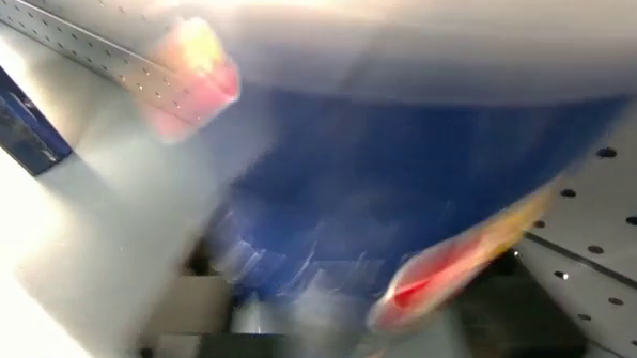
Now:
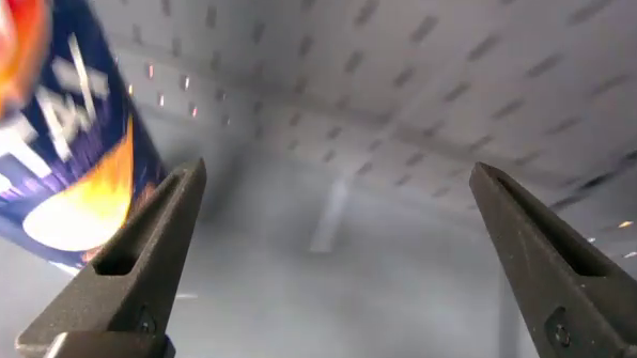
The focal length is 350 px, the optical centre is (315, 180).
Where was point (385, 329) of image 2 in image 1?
out of view
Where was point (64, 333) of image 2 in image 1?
on the gripper
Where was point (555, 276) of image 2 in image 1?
on the gripper
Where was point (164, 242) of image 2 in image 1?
on the gripper
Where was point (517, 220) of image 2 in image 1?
on the gripper
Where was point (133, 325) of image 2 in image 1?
on the gripper
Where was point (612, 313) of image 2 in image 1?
on the gripper
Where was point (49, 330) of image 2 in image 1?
on the gripper
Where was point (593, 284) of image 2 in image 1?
on the gripper
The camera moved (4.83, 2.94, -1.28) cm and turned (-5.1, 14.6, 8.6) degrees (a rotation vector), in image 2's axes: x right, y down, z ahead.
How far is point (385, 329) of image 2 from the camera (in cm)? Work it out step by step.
Same point in image 1: out of view, so can't triangulate
Estimated depth ≈ 21.5 cm
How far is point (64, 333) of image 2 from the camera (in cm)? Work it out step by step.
Same point in image 1: it moves with the camera, so can't triangulate
Estimated depth ≈ 6.0 cm
